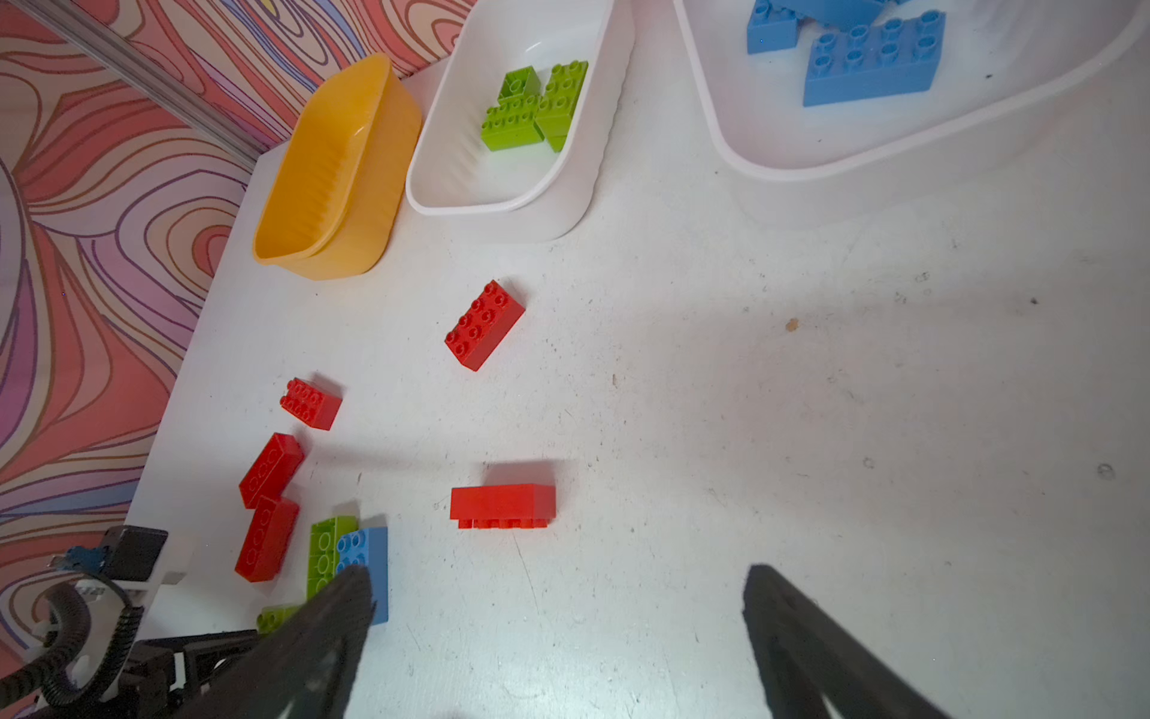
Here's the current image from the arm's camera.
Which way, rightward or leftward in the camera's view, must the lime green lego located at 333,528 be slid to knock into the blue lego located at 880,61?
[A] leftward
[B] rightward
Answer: [B]
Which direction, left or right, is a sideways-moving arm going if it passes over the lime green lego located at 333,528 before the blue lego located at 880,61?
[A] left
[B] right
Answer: [B]
